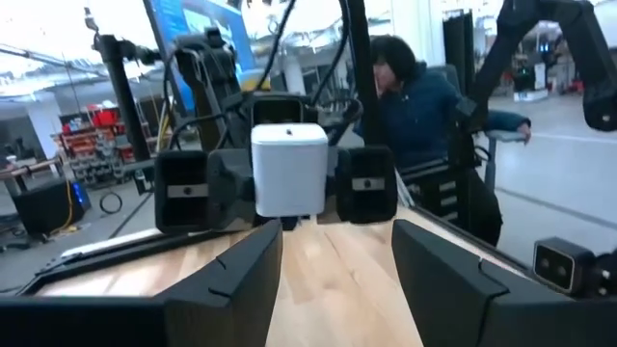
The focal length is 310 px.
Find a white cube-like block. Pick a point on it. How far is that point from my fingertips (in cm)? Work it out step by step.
Where the fingertips would meet: pixel (340, 230), depth: about 11.0 cm
White cube-like block: pixel (287, 145), depth: about 14.8 cm
Forward = object depth - fingertip depth = 14.8 - 11.0 = 3.8 cm
Right of the fingertips: about -2.1 cm
Down from the fingertips: about -3.4 cm
Distance = sqrt(forward^2 + right^2 + down^2) = sqrt(3.8^2 + (-2.1)^2 + (-3.4)^2) = 5.5 cm
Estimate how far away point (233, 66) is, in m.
0.41
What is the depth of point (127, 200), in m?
4.44
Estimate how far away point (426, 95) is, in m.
1.31
